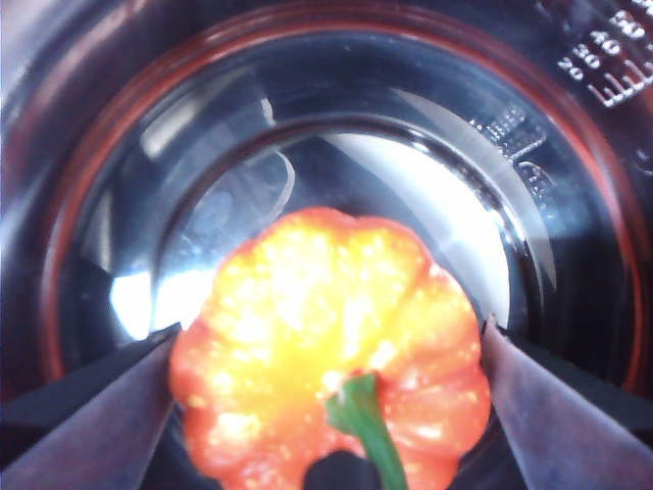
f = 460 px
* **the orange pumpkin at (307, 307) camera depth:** 9.7 centimeters
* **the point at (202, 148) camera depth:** 16.2 centimeters
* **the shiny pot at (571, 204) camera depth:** 15.1 centimeters
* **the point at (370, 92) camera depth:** 16.4 centimeters
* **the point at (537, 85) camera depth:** 14.0 centimeters
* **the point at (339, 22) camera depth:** 14.1 centimeters
